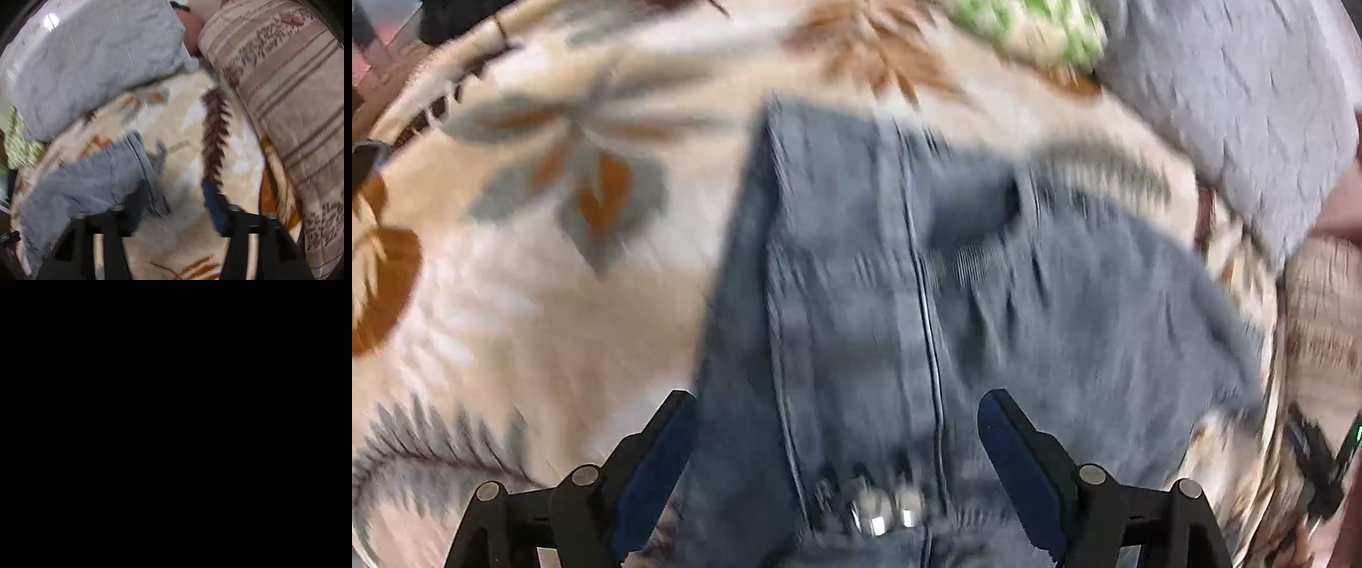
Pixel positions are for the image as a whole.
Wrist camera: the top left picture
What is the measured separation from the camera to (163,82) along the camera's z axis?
0.29 meters

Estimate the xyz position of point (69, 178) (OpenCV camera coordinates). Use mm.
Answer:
(-172, 50, 163)

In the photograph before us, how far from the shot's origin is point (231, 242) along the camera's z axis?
50 millimetres

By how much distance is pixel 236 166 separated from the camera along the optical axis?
0.16 m

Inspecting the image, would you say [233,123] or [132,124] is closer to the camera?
[233,123]

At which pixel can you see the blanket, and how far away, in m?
(215, 163), 0.168 m

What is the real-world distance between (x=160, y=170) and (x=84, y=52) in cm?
36.0

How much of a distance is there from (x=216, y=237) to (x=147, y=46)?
392mm

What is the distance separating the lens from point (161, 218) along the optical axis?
14.9 cm

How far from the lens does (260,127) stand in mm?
167

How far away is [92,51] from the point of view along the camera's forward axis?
0.735ft

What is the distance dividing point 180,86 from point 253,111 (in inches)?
6.57

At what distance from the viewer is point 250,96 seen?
0.18m

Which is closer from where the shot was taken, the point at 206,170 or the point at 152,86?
the point at 206,170

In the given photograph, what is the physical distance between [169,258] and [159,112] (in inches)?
9.32

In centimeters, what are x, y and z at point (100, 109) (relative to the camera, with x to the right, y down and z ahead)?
(-19.3, -10.0, 29.7)

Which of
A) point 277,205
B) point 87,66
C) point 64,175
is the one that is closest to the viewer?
point 277,205

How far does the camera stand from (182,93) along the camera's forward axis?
25.6 cm
